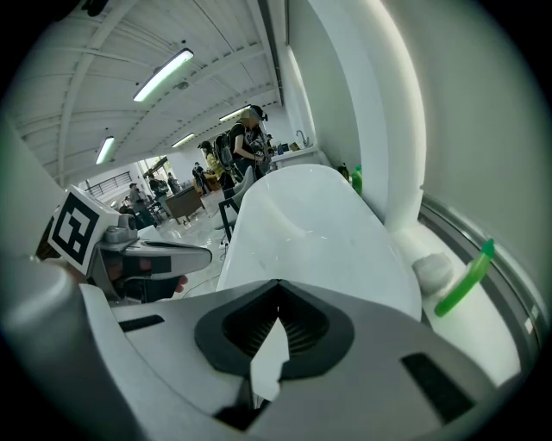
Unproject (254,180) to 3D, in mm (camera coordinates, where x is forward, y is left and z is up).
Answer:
(1082, 199, 335)

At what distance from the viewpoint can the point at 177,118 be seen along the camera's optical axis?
7.817 ft

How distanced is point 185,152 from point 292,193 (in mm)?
5058

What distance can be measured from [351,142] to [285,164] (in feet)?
2.18

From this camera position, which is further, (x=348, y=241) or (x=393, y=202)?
(x=348, y=241)

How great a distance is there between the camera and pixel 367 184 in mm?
490

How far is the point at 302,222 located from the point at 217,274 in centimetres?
91.6

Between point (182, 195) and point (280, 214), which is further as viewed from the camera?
point (182, 195)

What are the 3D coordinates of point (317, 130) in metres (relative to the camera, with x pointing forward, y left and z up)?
(1.455, -0.526, 1.154)

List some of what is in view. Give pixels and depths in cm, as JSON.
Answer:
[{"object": "tub", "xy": [302, 233], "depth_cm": 103.0}]

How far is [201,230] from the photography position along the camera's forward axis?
209.6 centimetres

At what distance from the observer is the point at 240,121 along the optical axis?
1.24 m

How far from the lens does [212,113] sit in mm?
2909

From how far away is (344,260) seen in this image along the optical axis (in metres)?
0.71

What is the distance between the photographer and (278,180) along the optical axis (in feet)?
3.41

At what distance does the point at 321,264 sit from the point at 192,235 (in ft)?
7.05

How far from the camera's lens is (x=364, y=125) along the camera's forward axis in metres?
0.37

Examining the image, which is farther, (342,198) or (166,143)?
(166,143)
